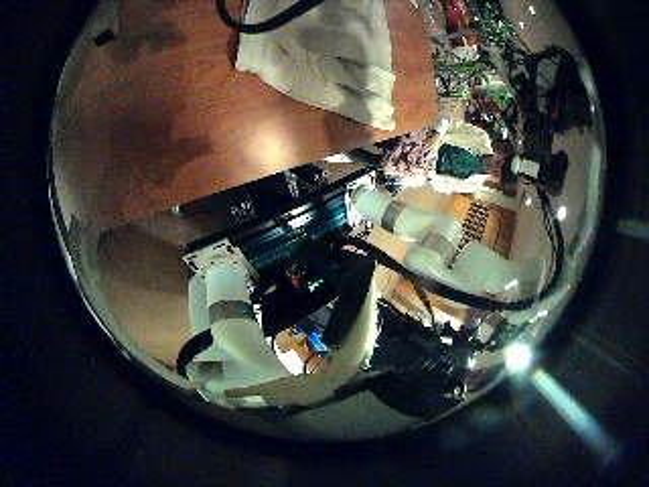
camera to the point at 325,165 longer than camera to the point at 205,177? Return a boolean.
true

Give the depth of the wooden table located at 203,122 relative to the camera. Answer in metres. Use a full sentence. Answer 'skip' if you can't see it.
The distance between the lens and the wooden table located at 203,122 is 0.191 m.

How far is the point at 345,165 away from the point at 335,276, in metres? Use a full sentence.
The estimated distance from the point at 335,276 to the point at 345,165 is 1.116 m.

